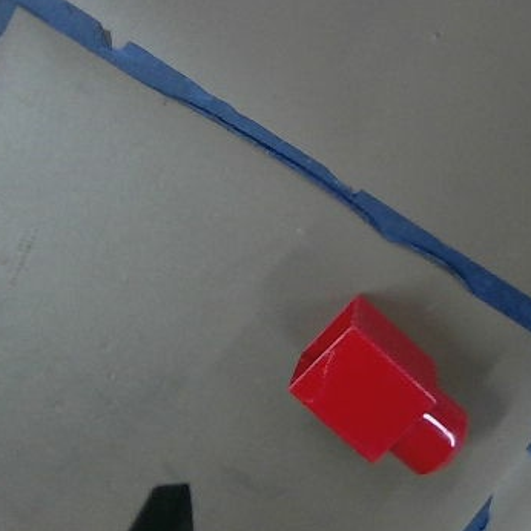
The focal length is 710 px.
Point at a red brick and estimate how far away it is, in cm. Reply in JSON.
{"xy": [378, 385], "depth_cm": 21.7}
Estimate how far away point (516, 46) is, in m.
0.22
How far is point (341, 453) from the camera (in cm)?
25.7
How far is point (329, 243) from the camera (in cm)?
23.9
